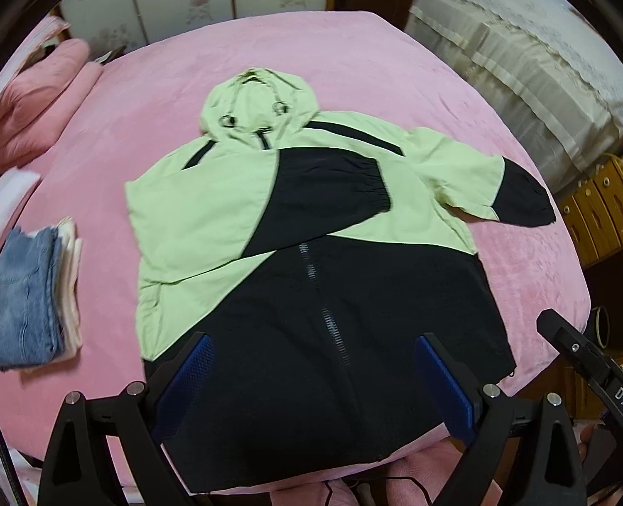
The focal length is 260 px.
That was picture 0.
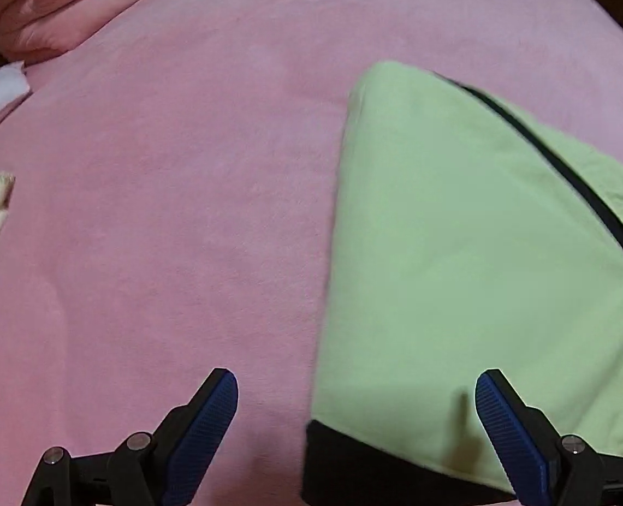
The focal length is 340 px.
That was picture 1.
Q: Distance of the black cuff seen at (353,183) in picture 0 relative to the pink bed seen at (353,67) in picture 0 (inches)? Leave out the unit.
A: 19.0
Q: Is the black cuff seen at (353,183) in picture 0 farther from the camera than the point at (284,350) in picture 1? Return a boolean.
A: True
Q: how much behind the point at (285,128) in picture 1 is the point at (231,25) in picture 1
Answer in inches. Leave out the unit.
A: 5.9
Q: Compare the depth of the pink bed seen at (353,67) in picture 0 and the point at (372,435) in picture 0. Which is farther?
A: pink bed seen at (353,67) in picture 0
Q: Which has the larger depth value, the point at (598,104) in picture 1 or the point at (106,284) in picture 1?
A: point at (598,104) in picture 1
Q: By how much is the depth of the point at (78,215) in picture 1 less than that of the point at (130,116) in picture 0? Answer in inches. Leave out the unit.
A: 9.5
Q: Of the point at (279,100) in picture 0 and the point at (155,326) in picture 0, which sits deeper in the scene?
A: point at (279,100) in picture 0
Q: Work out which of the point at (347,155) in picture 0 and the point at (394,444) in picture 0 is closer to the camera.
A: point at (394,444) in picture 0
